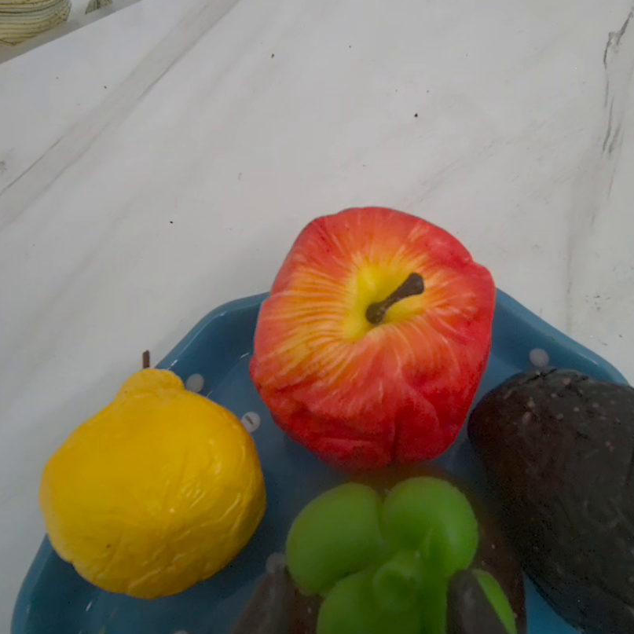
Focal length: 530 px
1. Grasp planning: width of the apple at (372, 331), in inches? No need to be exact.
2
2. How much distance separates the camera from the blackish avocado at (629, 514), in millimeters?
116
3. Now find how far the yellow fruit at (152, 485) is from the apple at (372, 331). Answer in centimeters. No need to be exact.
6
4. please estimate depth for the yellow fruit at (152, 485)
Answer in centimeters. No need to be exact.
12
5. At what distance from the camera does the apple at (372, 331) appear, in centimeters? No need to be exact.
13
